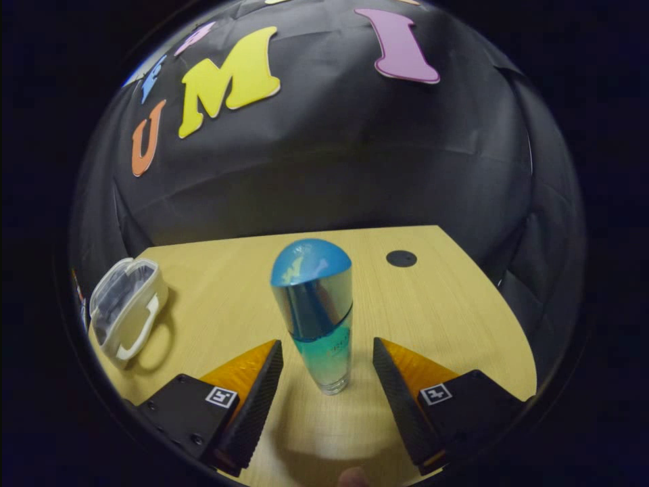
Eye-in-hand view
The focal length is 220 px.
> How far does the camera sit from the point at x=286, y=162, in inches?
About 21.0in
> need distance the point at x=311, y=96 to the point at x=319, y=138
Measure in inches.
About 5.2in
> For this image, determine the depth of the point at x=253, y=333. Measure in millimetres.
About 270mm
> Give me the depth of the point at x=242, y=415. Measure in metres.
About 0.056m
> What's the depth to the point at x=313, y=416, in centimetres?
About 14.9cm
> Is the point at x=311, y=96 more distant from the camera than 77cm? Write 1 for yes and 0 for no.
0
